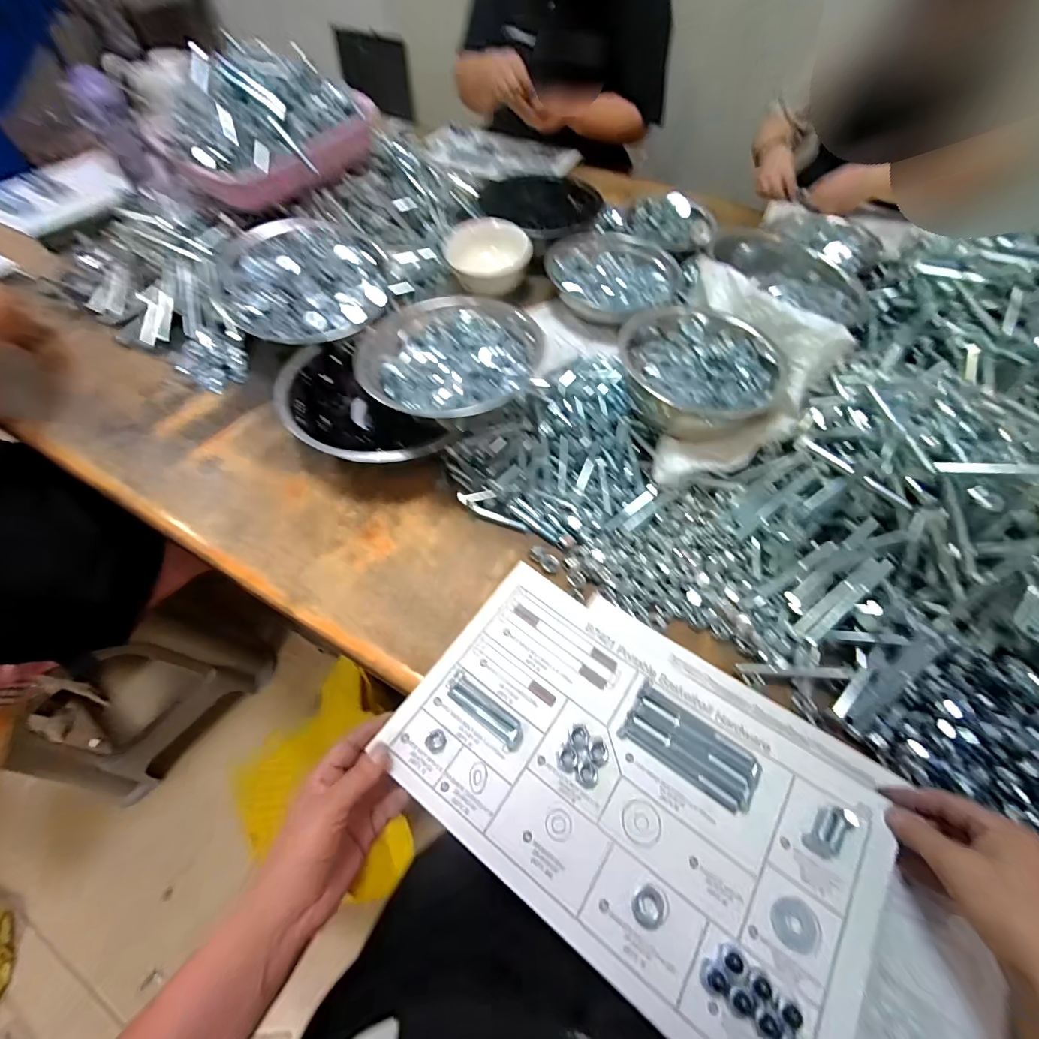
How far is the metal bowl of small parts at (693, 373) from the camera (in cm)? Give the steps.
Edges: (623, 372), (787, 372)
Real size ≈ 18.1 cm
Apparent size = 787 - 623 = 164 px
Focal length ≈ 450 px
Depth = focal length × real size / apparent size = 450 × 18.1 / 164 = 49.7 cm
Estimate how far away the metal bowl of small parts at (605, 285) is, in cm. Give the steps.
Edges: (548, 277), (681, 278)
Real size ≈ 22.5 cm
Apparent size = √((681 - 548)² + (278 - 277)²) = 133 px
Depth = focal length × real size / apparent size = 450 × 22.5 / 133 = 76.1 cm
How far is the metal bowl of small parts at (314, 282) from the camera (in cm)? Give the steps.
Edges: (218, 283), (388, 283)
Real size ≈ 25.6 cm
Apparent size = 388 - 218 = 170 px
Depth = focal length × real size / apparent size = 450 × 25.6 / 170 = 67.8 cm
